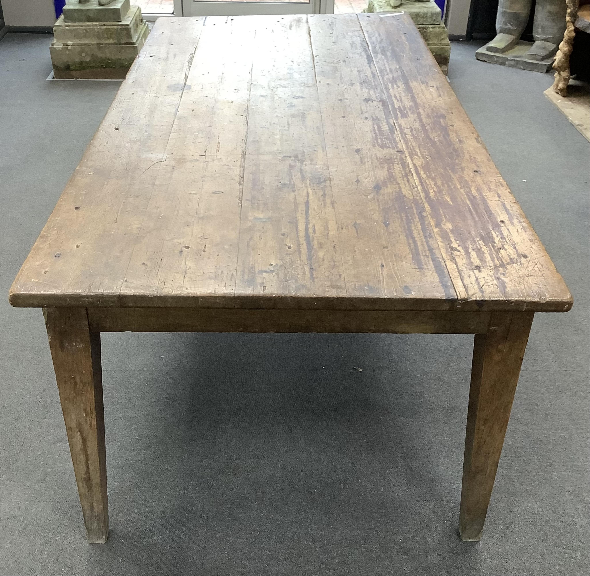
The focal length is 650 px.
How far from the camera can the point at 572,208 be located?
96.2 inches

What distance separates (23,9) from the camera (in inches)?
159

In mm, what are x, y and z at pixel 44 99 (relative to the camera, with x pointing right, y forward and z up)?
(-1259, 3260, 947)

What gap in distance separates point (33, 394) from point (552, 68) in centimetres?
335

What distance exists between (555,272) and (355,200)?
1.25 feet

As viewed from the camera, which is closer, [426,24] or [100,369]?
[100,369]

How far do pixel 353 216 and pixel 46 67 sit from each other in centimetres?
308

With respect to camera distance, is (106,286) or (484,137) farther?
(484,137)

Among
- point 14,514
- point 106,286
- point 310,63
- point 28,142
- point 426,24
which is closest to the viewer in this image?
point 106,286

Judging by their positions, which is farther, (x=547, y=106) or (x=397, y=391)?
(x=547, y=106)

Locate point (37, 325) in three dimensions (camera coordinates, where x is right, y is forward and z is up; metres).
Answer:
(-0.73, 1.83, -0.11)

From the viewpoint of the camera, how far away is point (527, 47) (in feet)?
12.8

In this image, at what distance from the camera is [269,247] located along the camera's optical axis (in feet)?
3.53

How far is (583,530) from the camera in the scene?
4.26ft

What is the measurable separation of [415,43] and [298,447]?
1.37m

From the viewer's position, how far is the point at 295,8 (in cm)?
416

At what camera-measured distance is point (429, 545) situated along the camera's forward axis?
4.17 ft

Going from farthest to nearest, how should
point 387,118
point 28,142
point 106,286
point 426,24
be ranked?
point 426,24, point 28,142, point 387,118, point 106,286

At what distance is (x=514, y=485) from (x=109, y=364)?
1.03m

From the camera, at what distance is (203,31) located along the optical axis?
217 centimetres

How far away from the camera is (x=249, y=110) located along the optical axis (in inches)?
62.7

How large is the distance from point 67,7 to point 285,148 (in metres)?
2.62

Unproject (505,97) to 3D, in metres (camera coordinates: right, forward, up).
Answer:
(1.09, 3.37, 0.99)
